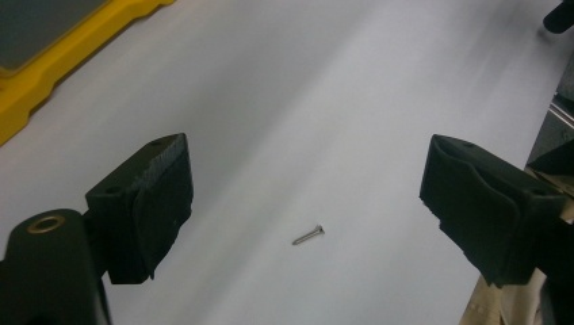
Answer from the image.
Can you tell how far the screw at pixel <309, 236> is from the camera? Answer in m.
Approx. 0.220m

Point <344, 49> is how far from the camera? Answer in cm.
Approx. 27.2cm

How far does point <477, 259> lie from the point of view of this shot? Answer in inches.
Approx. 3.0in

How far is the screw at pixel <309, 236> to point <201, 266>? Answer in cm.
Approx. 8.0cm

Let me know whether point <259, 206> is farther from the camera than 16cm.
Yes

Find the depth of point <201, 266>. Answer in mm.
Approx. 202mm

